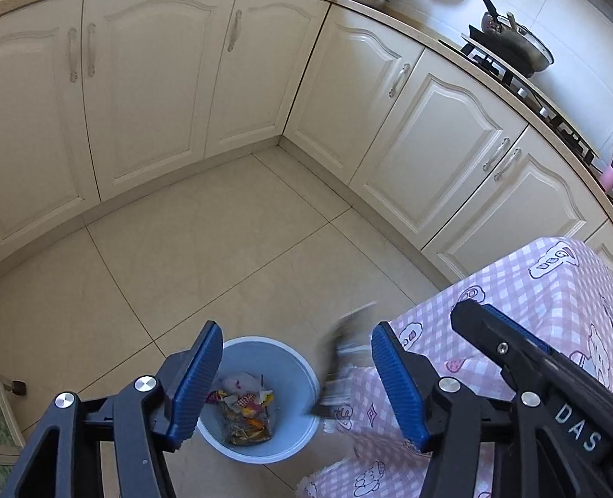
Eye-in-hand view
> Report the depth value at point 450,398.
6.7 cm
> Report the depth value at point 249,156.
126.8 cm
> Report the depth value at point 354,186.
121.7 cm
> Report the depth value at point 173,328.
74.3 cm
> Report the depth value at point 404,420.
7.3 cm
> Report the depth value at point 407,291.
110.9 cm
